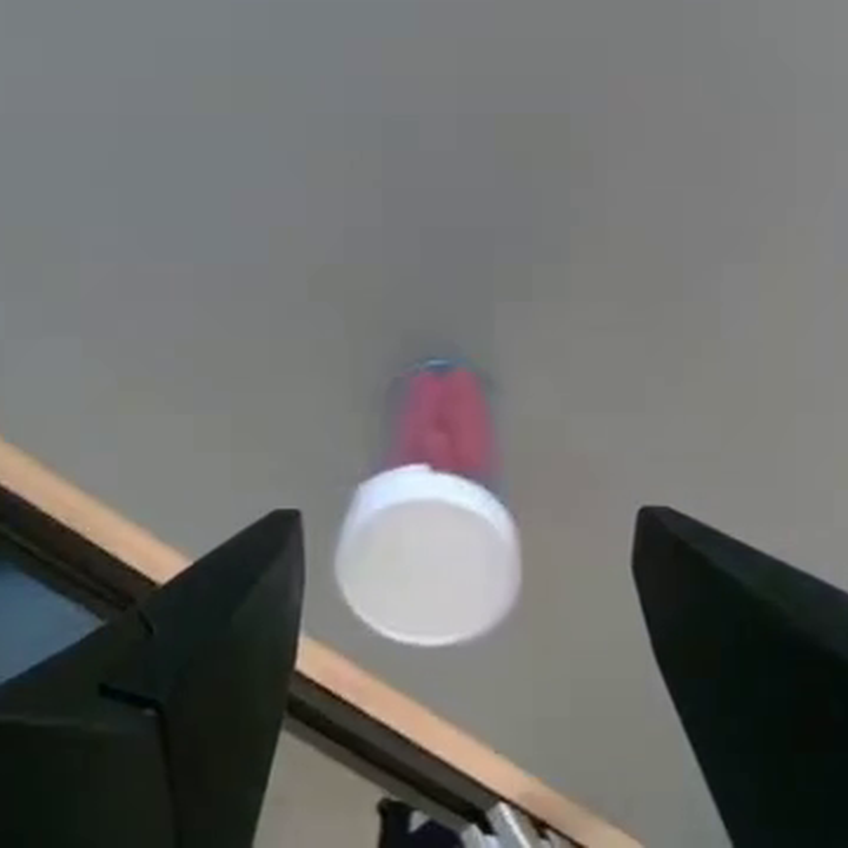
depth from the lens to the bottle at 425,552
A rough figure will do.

I'd say 0.11 meters.

